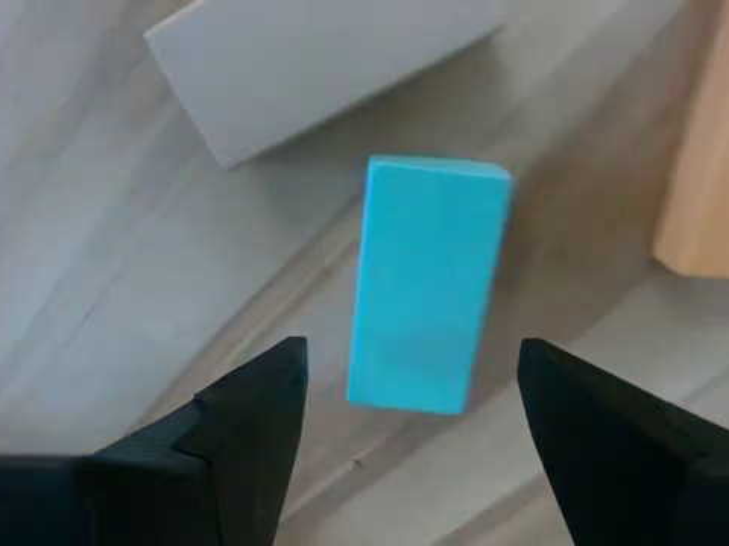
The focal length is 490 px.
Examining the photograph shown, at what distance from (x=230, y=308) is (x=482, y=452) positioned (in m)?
0.082

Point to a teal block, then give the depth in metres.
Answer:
[429, 284], 0.097 metres

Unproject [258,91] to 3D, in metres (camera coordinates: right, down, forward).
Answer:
(-0.020, -0.034, 0.093)

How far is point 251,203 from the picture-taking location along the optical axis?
116 mm

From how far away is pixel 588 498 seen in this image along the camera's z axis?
78 millimetres

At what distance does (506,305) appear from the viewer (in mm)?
122

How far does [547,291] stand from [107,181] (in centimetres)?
10.8

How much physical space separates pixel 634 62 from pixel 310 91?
67mm

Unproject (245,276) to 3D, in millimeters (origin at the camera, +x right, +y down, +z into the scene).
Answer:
(-29, 1, 123)

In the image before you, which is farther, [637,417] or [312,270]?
[312,270]

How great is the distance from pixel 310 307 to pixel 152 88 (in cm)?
6.1

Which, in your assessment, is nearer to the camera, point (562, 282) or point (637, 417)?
point (637, 417)

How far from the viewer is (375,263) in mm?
96

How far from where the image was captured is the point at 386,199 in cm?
9.1

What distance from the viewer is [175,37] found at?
0.090 m

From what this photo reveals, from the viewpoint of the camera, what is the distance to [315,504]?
0.497 ft

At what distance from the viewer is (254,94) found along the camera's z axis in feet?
0.306

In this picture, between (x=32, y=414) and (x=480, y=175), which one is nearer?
(x=480, y=175)
